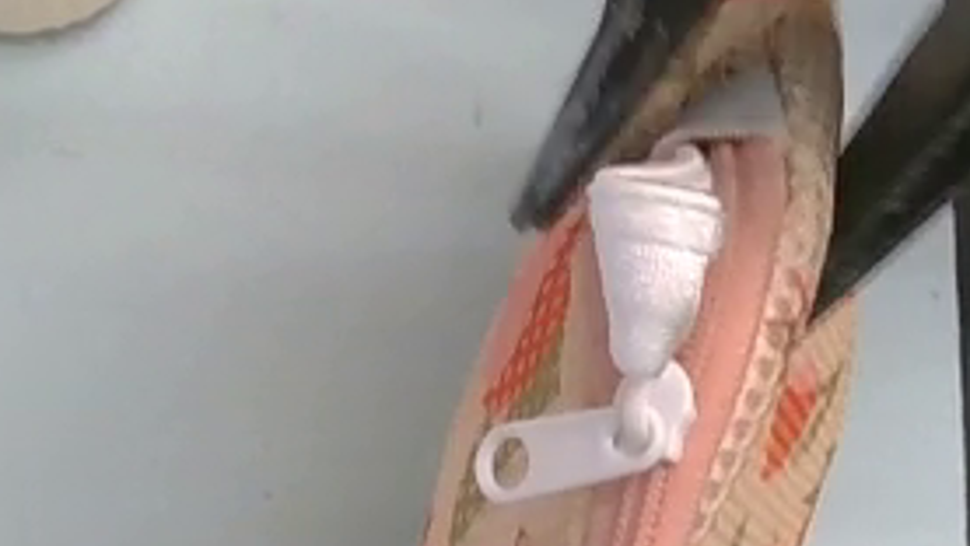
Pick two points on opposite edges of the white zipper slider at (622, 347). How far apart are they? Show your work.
Physical size: about 3.8 cm
Opposite edges: (561, 493), (703, 154)
Apparent size = sqrt((703 - 561)^2 + (493 - 154)^2) = 368 px
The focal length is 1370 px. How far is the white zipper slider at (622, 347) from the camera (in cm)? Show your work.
Distance = focal length * physical size / apparent size = 1370 * 3.8 / 368 = 14.1 cm
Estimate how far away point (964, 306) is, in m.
0.465
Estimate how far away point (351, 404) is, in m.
0.413
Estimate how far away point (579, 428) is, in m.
0.139
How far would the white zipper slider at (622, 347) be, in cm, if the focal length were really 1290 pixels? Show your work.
Distance = focal length * physical size / apparent size = 1290 * 3.8 / 368 = 13.3 cm
